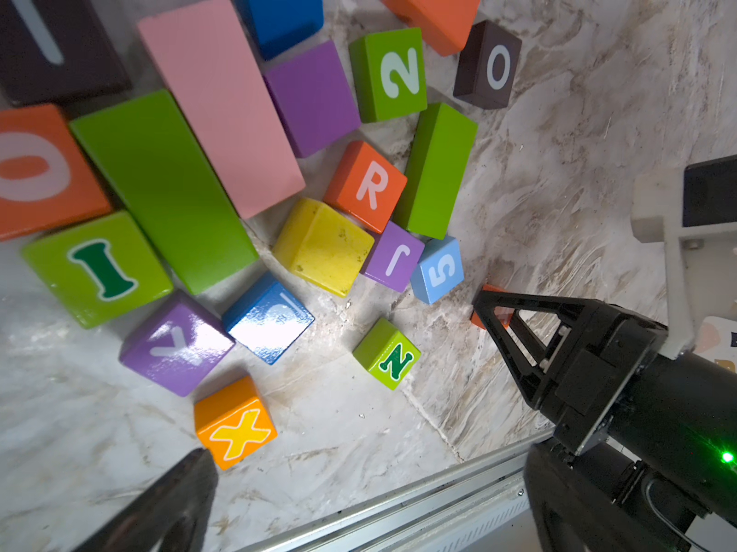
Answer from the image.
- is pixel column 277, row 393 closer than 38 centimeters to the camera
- yes
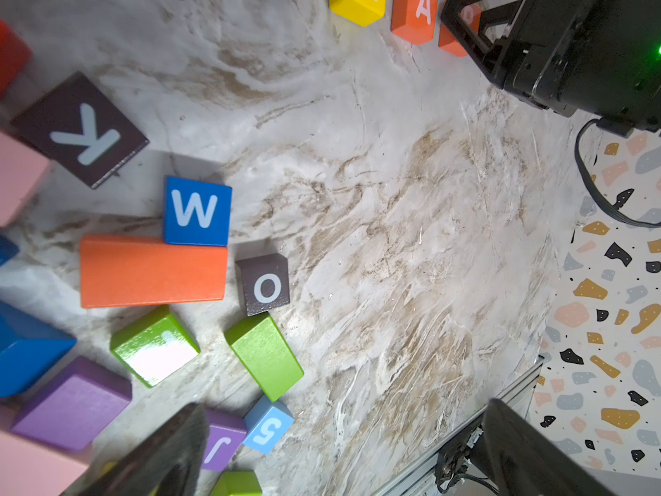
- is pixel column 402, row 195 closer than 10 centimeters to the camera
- no
